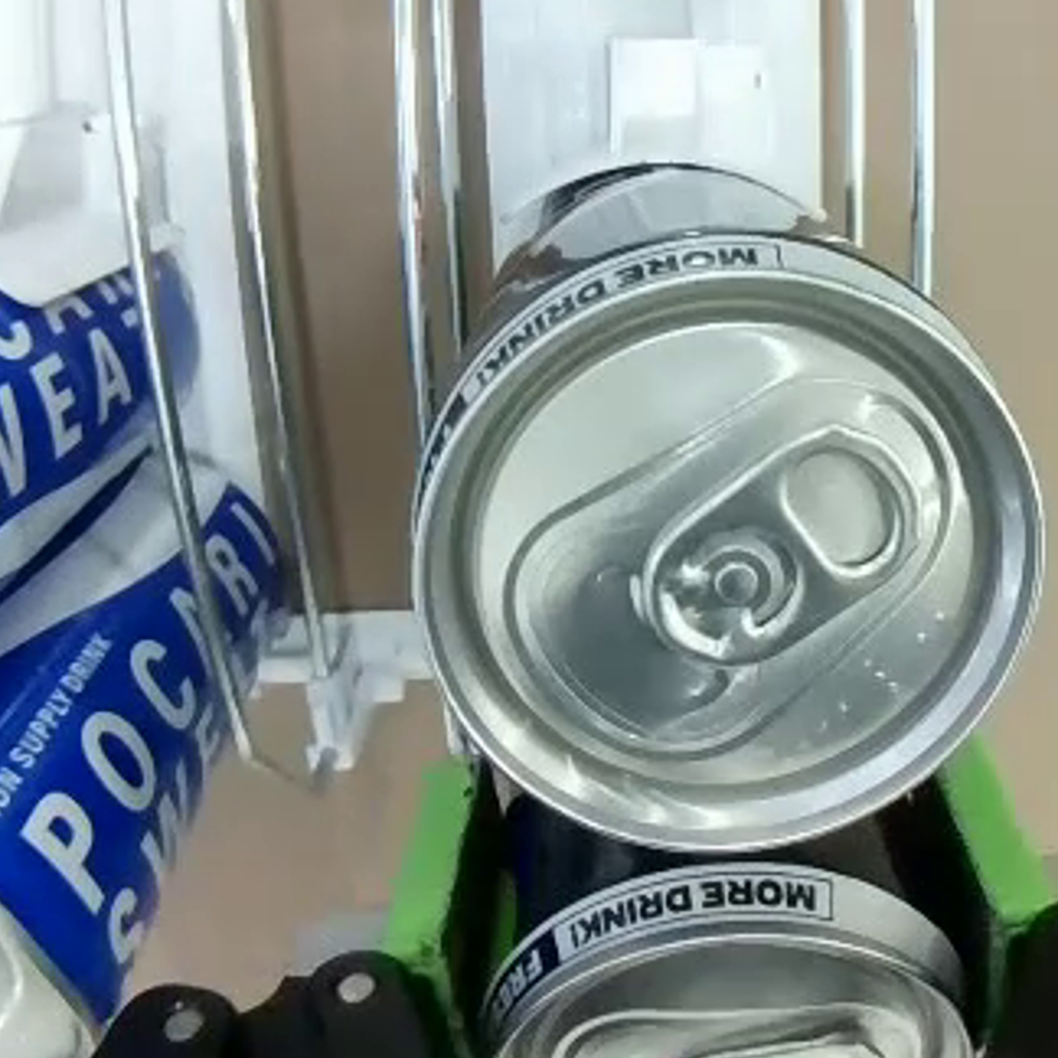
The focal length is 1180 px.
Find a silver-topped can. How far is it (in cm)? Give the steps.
Location: (726, 569)
Edge pixels: (592, 826), (856, 257)
Apparent size = √((856 - 592)² + (826 - 257)²) = 627 px
True size ≈ 5.6 cm
Depth = focal length × true size / apparent size = 1180 × 5.6 / 627 = 10.5 cm
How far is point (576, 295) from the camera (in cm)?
9.6
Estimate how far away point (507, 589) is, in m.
0.101
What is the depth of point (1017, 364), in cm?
24.8
